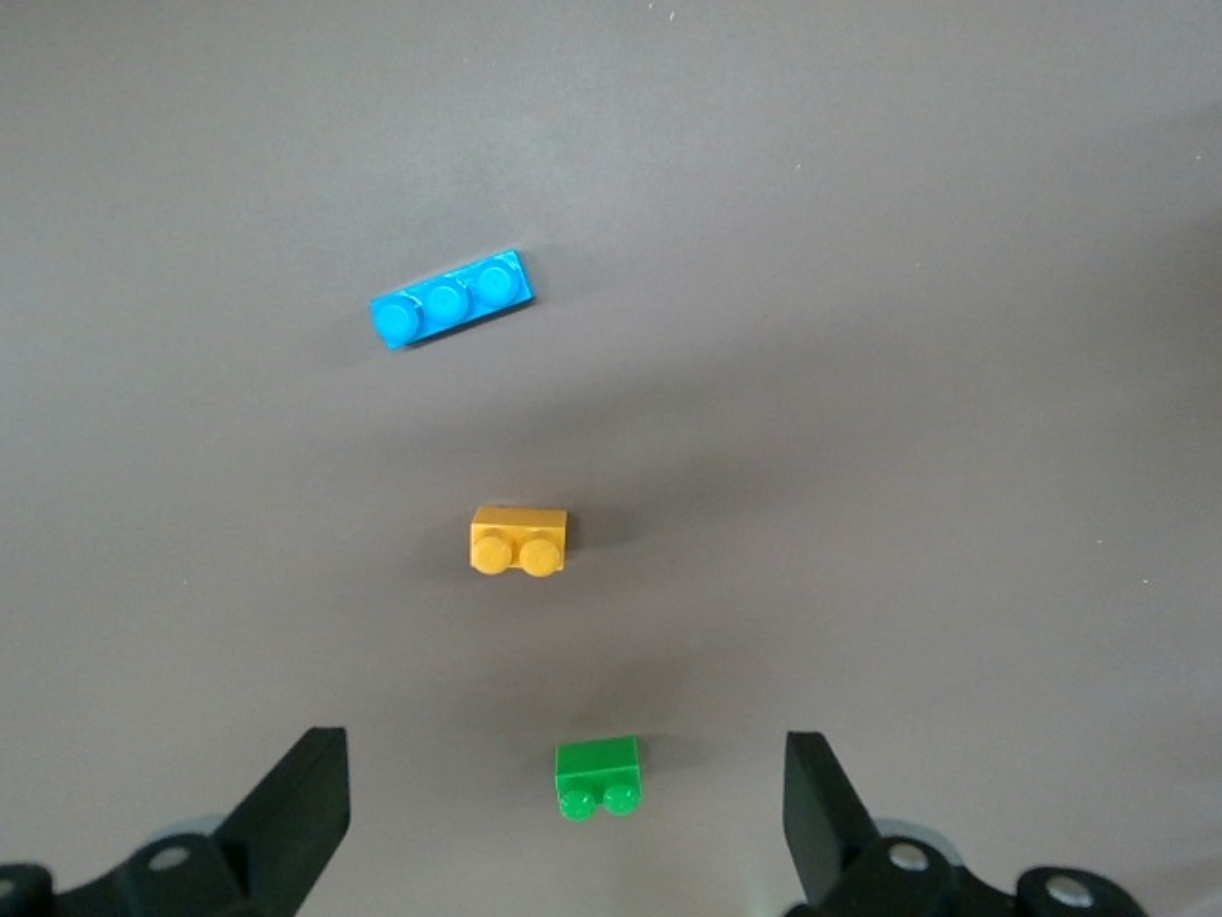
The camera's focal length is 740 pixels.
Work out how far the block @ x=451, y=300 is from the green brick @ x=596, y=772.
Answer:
349 millimeters
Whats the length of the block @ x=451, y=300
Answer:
95 millimeters
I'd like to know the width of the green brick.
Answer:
63 millimeters
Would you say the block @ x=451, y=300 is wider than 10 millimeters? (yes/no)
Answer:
yes
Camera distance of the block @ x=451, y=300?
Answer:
433 millimeters
